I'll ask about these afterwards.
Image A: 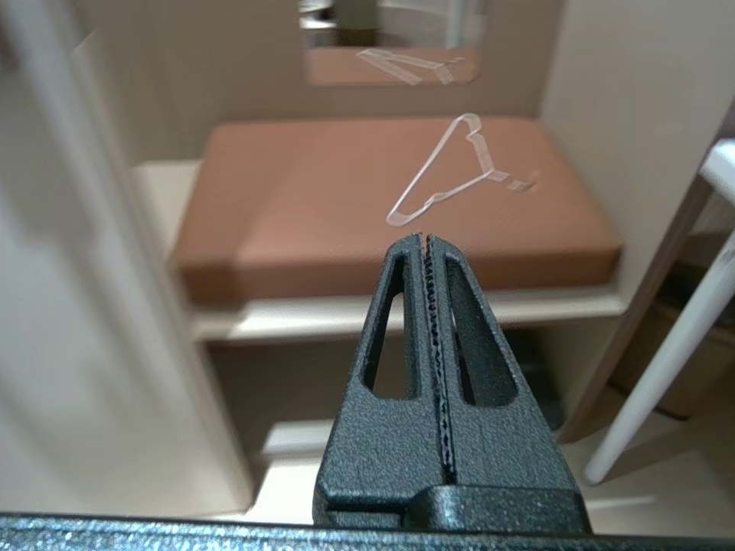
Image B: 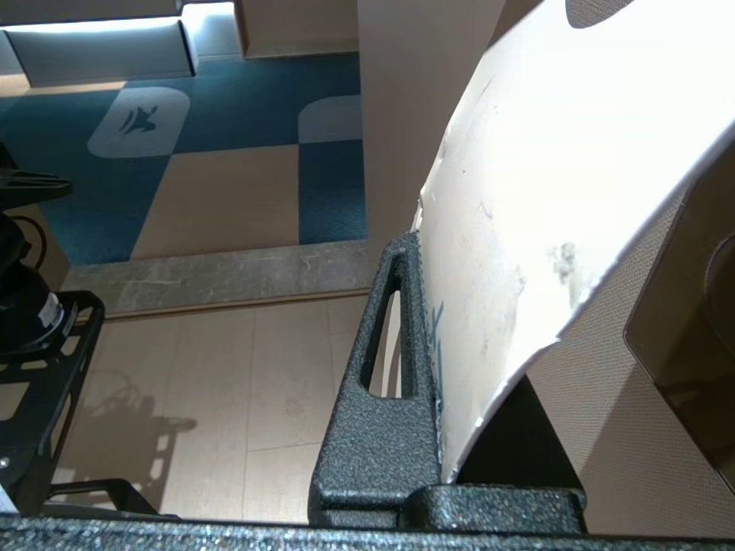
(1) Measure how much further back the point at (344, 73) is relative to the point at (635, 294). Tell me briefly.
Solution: 238.1 centimeters behind.
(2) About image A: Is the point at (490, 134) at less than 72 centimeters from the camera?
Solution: No
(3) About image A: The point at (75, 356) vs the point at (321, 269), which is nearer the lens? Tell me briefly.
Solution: The point at (75, 356), I think.
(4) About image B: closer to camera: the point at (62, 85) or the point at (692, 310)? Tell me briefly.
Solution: Closer: the point at (692, 310)
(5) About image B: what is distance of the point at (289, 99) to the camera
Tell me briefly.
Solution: Roughly 239.9 centimeters.
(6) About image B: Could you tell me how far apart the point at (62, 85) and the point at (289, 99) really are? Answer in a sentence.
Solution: I'd say 141.1 centimeters.
